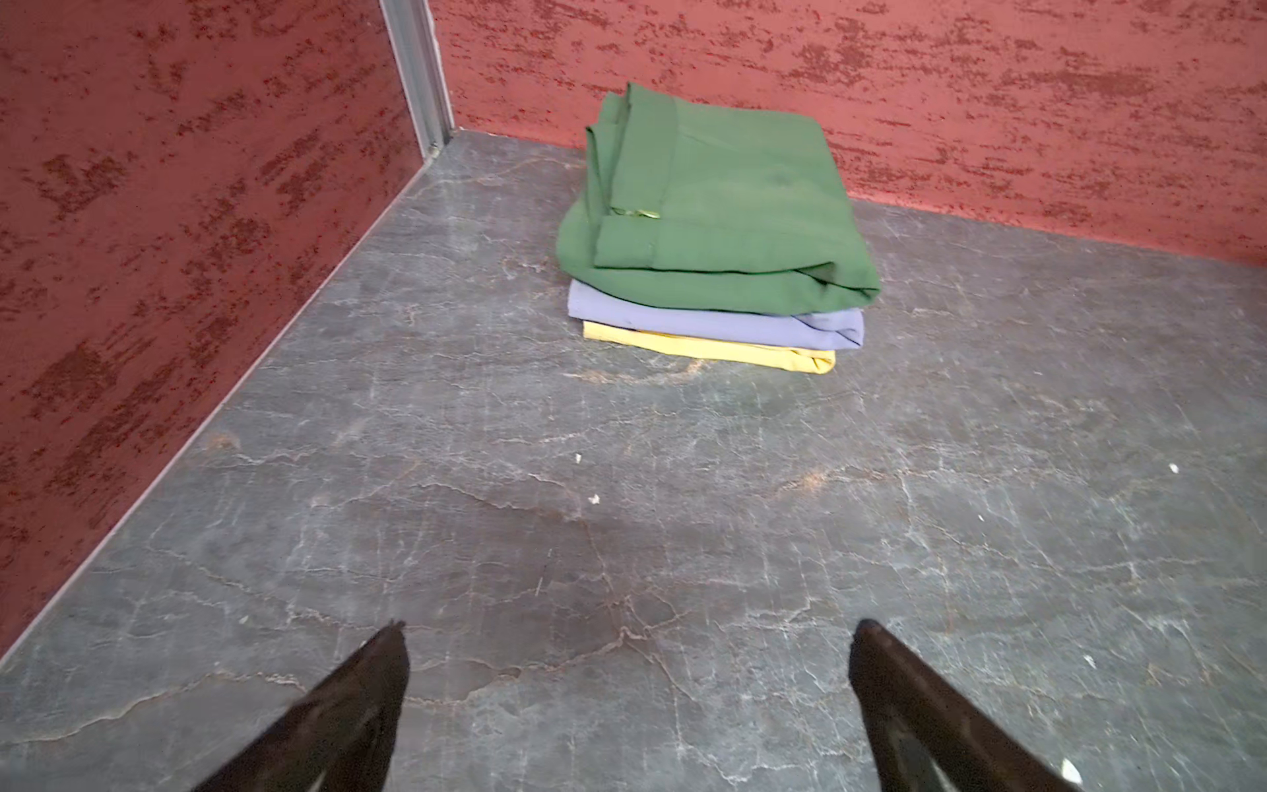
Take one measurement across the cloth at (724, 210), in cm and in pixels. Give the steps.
Actual size: about 19.0 cm
Opposite edges: (585, 184), (860, 236)
Size in pixels = sqrt((860 - 585)^2 + (236 - 184)^2) = 280 px
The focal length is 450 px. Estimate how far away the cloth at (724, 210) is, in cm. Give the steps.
Distance from the camera = focal length * actual size / size in pixels = 450 * 19.0 / 280 = 30.5 cm
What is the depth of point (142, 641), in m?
0.219
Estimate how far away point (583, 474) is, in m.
0.287
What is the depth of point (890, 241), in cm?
45.7
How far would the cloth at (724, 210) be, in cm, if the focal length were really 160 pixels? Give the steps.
Distance from the camera = focal length * actual size / size in pixels = 160 * 19.0 / 280 = 10.9 cm
